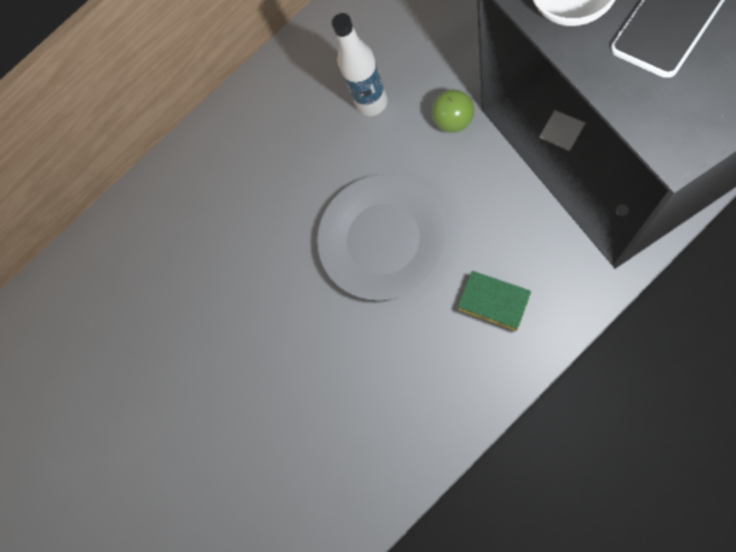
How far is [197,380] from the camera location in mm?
1024

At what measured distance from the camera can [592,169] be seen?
964mm

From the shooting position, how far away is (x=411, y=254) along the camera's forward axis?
99.5cm

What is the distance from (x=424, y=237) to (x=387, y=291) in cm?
11.4

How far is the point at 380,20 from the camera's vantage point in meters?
1.127

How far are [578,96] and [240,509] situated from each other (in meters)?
0.893

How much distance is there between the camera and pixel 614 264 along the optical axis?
91.3cm

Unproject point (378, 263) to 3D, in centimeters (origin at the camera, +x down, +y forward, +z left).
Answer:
(-2.2, 100.3, -1.9)

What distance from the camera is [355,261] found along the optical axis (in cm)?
101.2

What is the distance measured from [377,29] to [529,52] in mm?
327

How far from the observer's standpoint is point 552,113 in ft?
3.287

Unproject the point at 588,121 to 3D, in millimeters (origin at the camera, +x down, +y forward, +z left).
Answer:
(-263, 985, -377)

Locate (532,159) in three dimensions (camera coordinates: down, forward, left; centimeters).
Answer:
(-20.0, 99.0, -28.2)

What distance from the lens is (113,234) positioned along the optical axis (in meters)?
1.131

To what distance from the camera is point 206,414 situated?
100.6 cm

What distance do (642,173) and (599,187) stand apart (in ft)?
0.235

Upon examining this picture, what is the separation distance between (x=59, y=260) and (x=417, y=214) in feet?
2.291
